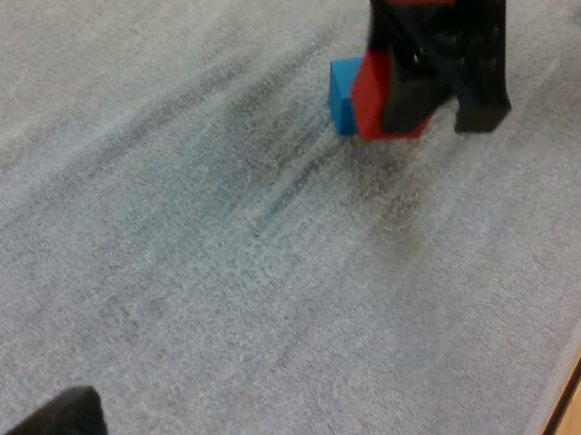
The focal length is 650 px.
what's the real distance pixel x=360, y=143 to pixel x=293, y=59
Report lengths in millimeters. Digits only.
101
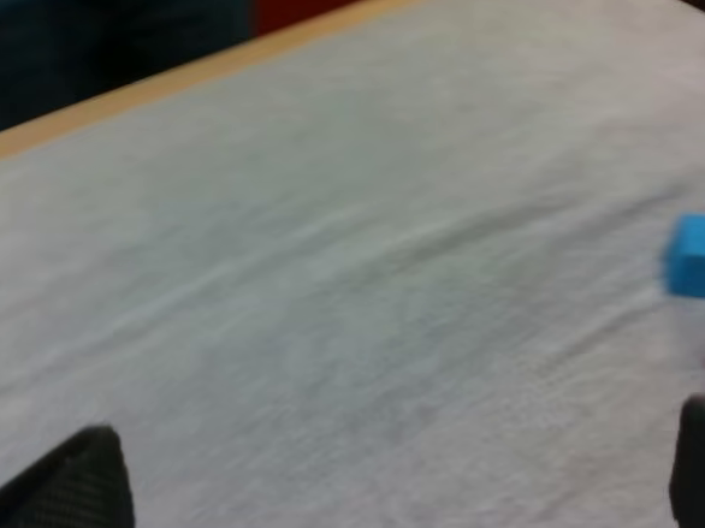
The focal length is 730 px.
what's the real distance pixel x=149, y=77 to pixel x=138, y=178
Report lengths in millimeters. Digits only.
198
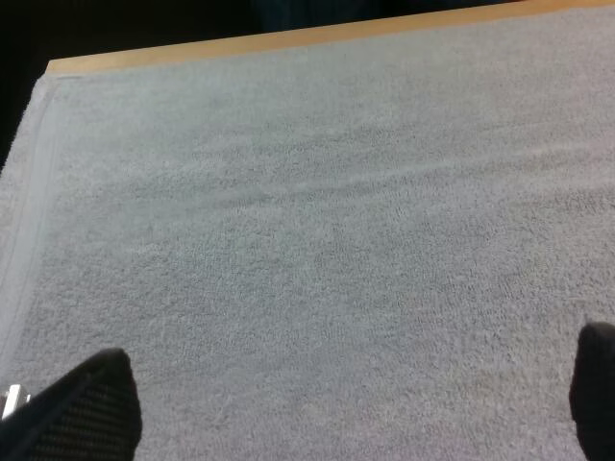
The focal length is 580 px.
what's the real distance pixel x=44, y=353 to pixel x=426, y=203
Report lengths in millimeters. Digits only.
289
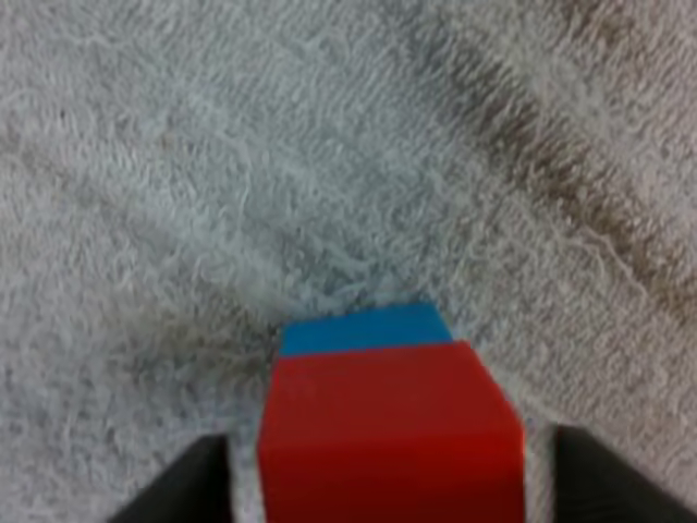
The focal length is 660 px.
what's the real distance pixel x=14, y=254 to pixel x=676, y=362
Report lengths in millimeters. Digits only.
165
